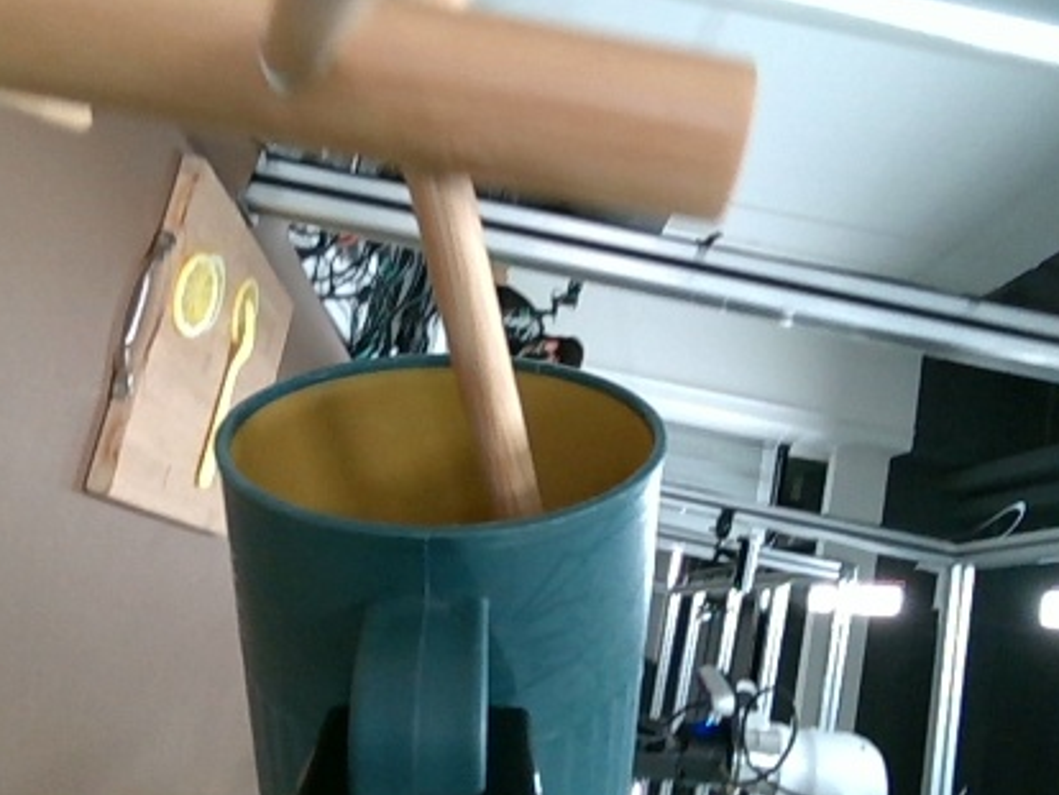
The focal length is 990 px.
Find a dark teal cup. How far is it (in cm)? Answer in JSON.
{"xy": [415, 609], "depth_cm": 14.0}
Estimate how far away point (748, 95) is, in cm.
13.8
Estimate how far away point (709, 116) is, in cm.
13.5
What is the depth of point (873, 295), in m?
0.79
